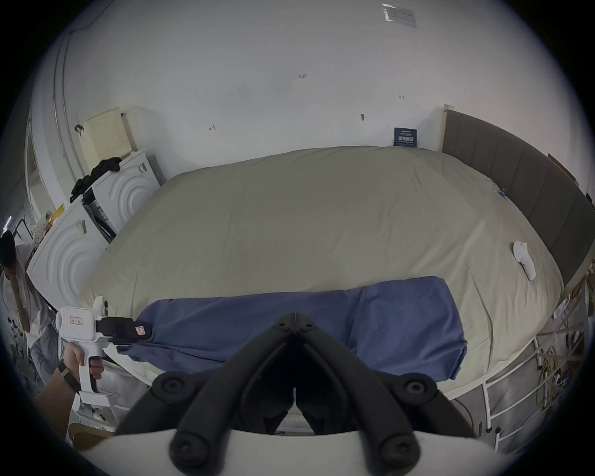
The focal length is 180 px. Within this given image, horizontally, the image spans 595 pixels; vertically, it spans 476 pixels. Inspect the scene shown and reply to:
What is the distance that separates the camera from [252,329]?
254mm

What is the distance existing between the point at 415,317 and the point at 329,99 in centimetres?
111.5

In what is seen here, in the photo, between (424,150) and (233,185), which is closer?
(233,185)

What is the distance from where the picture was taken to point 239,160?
3.658ft

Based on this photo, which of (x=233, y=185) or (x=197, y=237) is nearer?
(x=197, y=237)

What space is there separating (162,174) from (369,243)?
1.674 m

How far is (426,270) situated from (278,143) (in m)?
1.070

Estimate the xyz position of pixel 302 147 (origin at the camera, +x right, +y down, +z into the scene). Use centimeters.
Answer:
(3.4, -58.6, 103.4)

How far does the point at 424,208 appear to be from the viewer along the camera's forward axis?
430mm

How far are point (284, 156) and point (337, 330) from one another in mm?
907

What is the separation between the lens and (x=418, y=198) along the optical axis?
1.534 ft

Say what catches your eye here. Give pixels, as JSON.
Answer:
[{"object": "person", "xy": [12, 274]}, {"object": "grey padded headboard", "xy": [514, 173]}]

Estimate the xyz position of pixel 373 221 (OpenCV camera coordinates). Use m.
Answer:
(0.195, -0.044, 0.423)

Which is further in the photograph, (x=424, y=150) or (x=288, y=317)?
(x=424, y=150)

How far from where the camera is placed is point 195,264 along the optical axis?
1.312 ft

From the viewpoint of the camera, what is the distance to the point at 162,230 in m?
0.555

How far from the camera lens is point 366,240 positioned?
0.382m

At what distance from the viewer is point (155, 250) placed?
1.561 feet
